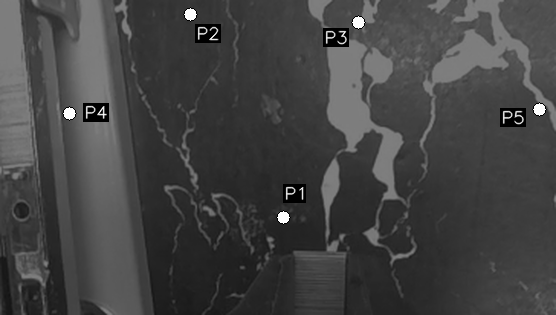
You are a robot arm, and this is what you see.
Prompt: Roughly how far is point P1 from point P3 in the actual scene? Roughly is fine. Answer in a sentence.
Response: I get 55 mm.

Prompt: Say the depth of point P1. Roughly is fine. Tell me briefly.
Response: 177 mm, roughly.

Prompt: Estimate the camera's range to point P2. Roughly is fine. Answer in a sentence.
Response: It's roughly 181 mm from the lens.

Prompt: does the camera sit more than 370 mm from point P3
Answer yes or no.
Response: no

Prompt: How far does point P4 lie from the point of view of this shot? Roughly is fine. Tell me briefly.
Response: Around 172 mm.

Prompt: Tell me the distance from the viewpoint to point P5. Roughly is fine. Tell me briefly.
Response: Roughly 166 mm from the viewpoint.

